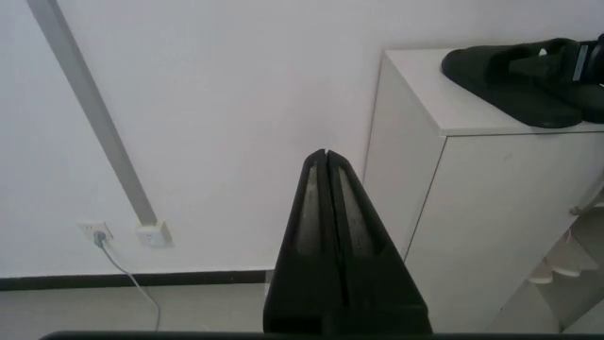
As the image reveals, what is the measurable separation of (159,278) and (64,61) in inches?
25.93

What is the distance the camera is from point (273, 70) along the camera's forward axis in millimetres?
577

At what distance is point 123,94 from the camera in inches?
23.34

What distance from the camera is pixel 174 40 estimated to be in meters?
0.539

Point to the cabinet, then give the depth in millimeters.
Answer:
(472, 217), 437 millimeters

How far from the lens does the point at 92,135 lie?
0.639 meters

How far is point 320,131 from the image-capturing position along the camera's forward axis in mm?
658

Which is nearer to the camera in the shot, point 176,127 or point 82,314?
point 176,127

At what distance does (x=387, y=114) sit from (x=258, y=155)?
296 millimetres

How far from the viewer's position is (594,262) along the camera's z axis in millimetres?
668

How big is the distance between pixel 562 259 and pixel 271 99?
2.377 feet

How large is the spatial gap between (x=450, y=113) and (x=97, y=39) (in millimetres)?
578

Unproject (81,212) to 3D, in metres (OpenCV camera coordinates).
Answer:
(-0.549, 0.094, 0.775)

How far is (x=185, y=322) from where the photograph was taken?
35.53 inches

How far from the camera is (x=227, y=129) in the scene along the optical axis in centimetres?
64.9

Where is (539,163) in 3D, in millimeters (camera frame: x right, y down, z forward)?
(301, -15, 382)

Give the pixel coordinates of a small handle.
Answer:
[573,210]

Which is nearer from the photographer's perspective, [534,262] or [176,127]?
[534,262]

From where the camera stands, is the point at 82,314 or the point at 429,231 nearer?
the point at 429,231
